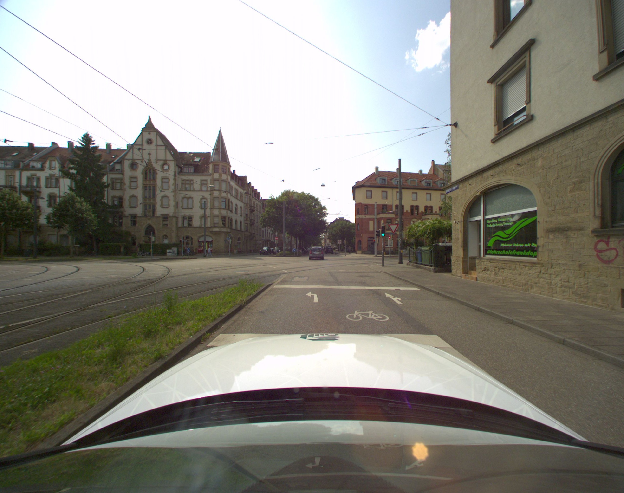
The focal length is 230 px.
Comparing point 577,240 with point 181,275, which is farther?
point 181,275

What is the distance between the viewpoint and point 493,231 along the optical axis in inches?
382

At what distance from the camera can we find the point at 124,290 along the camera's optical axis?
26.4 feet

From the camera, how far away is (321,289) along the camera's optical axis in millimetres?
8171

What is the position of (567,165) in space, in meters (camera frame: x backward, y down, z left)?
(-6.23, -2.11, -6.69)

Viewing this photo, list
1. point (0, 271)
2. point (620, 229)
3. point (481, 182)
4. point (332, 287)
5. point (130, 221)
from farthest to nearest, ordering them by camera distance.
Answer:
1. point (130, 221)
2. point (0, 271)
3. point (481, 182)
4. point (332, 287)
5. point (620, 229)

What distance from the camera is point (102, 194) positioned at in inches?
1549

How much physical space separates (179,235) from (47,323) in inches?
1815

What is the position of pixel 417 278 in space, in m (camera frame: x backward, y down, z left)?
(-10.89, 1.54, -4.73)

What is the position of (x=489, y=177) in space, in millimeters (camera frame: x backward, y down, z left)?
(-9069, -2608, -6730)

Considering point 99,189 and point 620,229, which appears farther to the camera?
point 99,189

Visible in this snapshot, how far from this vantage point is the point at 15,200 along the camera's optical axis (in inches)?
1194

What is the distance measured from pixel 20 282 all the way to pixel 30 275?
4.06 meters

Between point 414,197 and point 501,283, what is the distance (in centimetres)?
4722

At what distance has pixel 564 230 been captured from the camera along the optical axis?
6.30 m

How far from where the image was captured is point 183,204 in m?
45.6

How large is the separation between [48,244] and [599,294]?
68.5 meters

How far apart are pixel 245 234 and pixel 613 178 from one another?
58.6 meters

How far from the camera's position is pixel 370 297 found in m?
7.09

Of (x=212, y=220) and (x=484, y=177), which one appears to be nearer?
(x=484, y=177)

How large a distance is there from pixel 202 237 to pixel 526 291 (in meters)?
40.6

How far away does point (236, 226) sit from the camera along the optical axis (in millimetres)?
53535

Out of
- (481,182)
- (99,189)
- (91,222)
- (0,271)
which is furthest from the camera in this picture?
(99,189)
